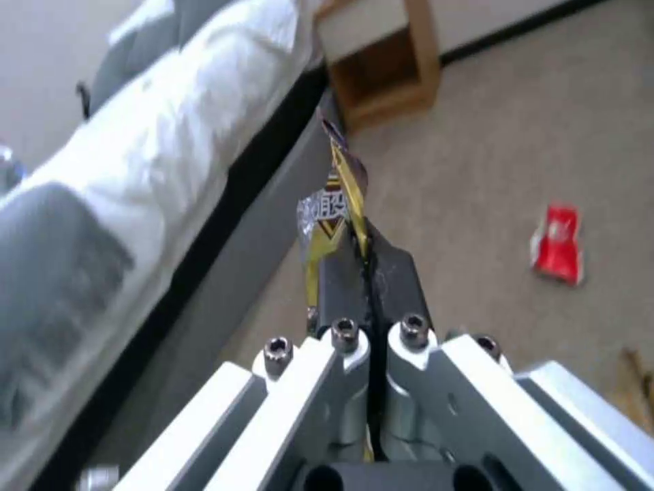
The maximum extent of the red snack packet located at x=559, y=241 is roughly 145 mm.
